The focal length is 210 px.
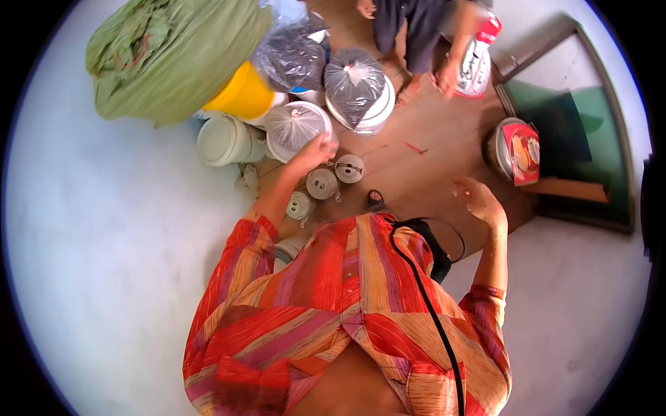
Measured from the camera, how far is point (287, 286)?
0.24m

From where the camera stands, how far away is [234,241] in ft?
1.14

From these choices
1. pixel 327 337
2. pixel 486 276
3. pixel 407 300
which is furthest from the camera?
pixel 486 276

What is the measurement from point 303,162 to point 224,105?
61.9 cm

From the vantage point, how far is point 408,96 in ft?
3.81

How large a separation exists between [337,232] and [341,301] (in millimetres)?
231

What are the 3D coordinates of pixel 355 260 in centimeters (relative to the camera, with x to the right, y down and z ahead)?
(3.4, 8.0, 31.9)

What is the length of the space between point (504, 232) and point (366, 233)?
0.930 feet

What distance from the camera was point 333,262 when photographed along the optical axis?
0.30m

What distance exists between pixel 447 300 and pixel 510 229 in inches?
55.91

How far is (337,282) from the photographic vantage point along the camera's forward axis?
0.824 feet

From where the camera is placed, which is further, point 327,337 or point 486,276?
point 486,276

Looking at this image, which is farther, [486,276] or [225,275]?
[486,276]

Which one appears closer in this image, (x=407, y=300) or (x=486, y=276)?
(x=407, y=300)

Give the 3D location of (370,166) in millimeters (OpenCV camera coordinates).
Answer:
(226, -253, 1263)

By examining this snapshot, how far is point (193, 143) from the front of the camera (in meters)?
1.08

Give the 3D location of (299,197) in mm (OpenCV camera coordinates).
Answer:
(-194, -68, 1244)

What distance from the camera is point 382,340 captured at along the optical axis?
17.4 cm

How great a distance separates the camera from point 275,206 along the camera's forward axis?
414 mm

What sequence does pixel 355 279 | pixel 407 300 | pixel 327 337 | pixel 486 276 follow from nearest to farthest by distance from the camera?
pixel 327 337 < pixel 407 300 < pixel 355 279 < pixel 486 276

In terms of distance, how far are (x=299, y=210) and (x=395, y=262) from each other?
99.5cm

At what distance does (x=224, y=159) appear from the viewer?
43.56 inches

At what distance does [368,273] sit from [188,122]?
127.9 centimetres
